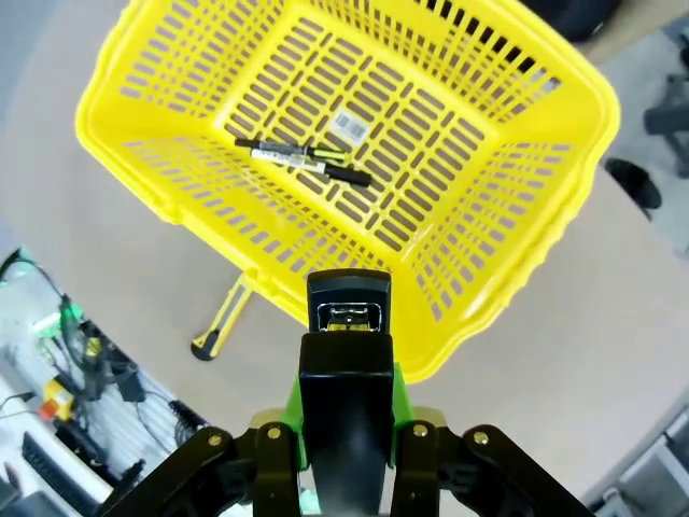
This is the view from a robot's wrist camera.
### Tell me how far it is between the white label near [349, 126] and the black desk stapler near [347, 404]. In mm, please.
Best guess: 352mm.

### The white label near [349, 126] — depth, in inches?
It's about 15.8in away.

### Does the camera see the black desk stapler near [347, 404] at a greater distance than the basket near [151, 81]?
no

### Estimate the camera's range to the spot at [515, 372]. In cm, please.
44.4cm.

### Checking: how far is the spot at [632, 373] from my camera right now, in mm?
It's roughly 424mm from the lens.

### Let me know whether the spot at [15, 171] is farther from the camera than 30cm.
yes

